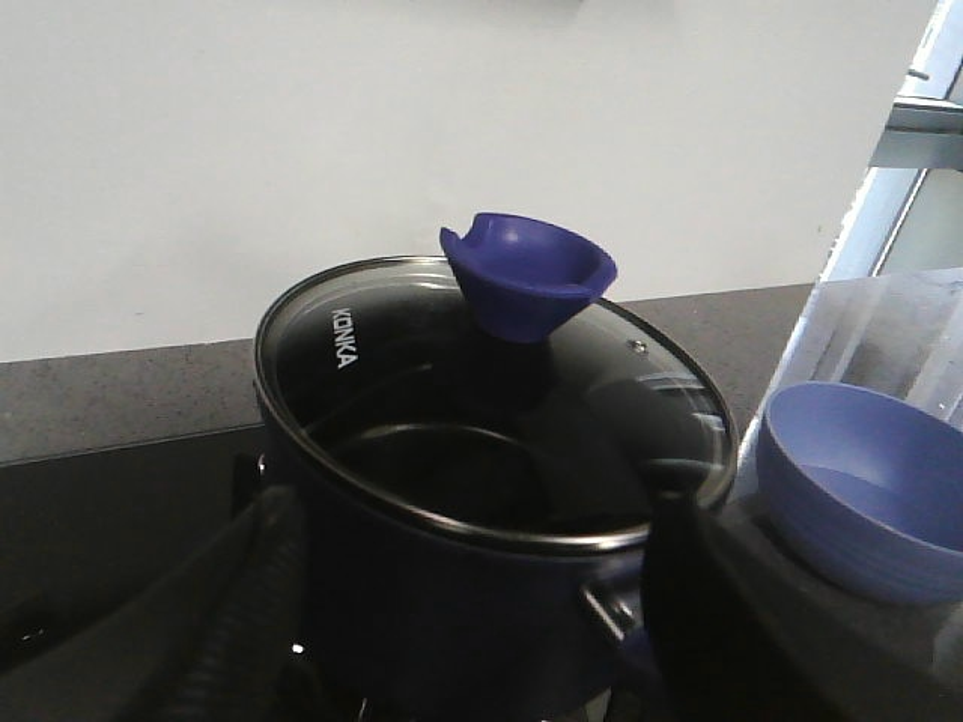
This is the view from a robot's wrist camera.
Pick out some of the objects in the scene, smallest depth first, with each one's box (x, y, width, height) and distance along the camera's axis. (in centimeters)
1. dark blue pot: [266, 420, 377, 302], 21.0 cm
2. blue bowl: [441, 214, 176, 129], 25.4 cm
3. black stove: [0, 427, 668, 295], 34.7 cm
4. blue bowl: [757, 382, 206, 221], 47.4 cm

